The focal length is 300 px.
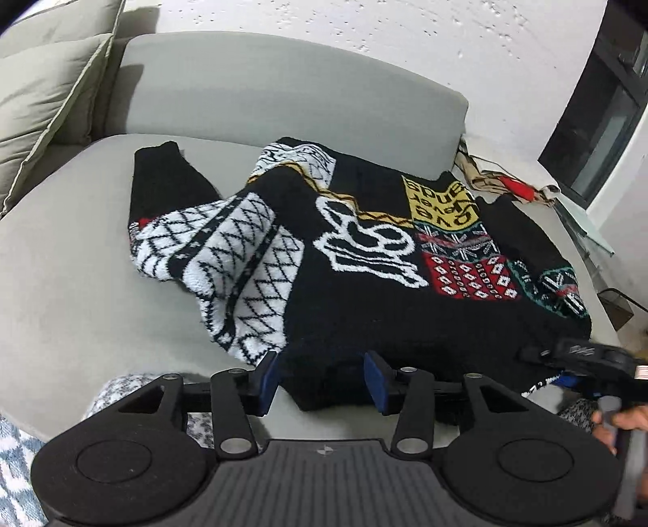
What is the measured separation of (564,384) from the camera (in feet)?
0.85

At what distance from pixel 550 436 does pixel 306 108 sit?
2.036 ft

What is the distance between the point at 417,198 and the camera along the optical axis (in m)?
0.49

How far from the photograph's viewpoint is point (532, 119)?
619 millimetres

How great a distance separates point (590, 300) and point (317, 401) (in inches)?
17.98

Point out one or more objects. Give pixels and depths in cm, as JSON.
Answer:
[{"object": "pale grey fabric sofa", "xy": [73, 284], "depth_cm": 22.0}]

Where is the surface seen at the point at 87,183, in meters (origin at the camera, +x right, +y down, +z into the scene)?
(-0.364, -0.161, 0.337)

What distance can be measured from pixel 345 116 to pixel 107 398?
1.948 feet

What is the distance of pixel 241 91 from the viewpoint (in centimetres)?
49.6

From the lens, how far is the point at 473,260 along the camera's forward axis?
39.9 cm

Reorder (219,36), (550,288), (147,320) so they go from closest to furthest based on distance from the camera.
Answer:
(147,320) < (550,288) < (219,36)

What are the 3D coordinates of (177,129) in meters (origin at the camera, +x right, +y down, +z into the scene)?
(-0.306, -0.326, 0.507)

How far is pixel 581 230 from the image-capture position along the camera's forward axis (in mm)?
641

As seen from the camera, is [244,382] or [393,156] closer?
[244,382]

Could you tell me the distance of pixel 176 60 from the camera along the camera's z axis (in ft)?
1.46

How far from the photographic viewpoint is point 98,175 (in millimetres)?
357

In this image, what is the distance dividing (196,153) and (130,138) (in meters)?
0.18

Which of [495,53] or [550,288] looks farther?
[495,53]
